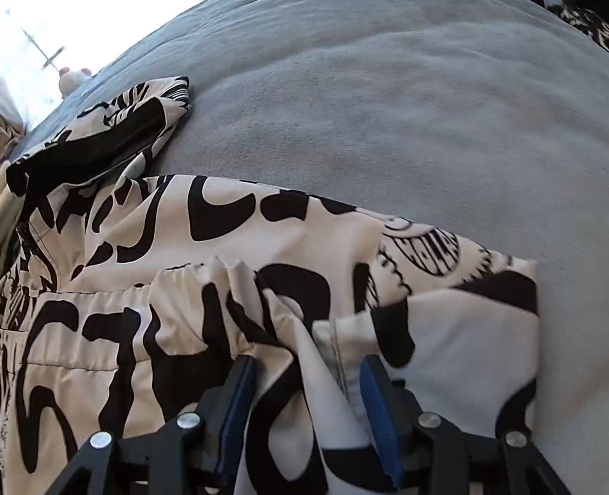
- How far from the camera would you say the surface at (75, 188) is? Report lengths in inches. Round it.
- Roughly 9 inches.
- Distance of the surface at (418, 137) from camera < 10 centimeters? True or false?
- False.
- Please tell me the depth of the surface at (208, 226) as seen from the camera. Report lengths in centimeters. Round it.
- Roughly 16 centimeters.
